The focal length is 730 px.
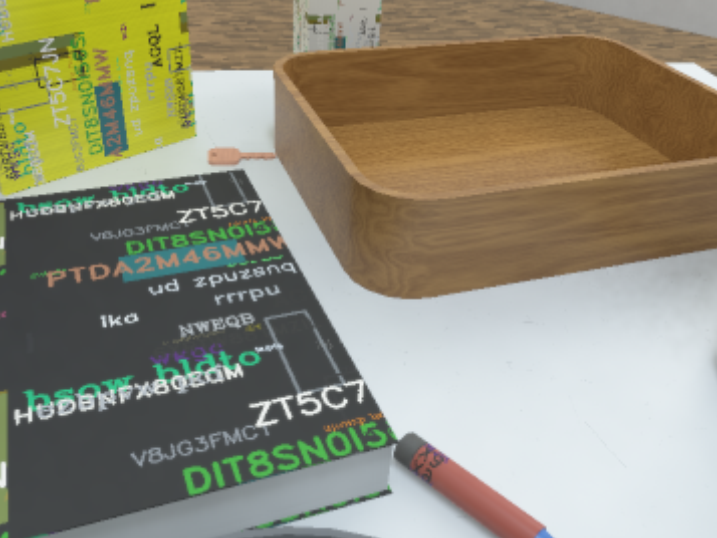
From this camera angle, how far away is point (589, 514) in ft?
0.984

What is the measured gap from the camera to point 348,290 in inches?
16.48

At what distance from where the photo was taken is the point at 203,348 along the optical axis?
1.057 ft

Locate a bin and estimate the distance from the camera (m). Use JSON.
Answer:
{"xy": [509, 137], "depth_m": 0.599}

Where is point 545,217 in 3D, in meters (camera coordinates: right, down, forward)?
(0.104, -0.028, 0.413)

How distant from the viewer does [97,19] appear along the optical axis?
0.476 m

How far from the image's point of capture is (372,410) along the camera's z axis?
29.7 cm

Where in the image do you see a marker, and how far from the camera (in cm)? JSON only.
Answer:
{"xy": [491, 510], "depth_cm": 28.3}

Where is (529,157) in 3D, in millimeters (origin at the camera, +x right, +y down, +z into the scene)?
(132, -86, 570)

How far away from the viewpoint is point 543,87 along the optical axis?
0.648 metres

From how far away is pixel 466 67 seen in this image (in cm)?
61.0

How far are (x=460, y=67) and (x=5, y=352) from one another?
16.96 inches

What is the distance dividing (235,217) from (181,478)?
187 mm

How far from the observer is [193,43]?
8.770 ft

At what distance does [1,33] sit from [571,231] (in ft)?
1.180
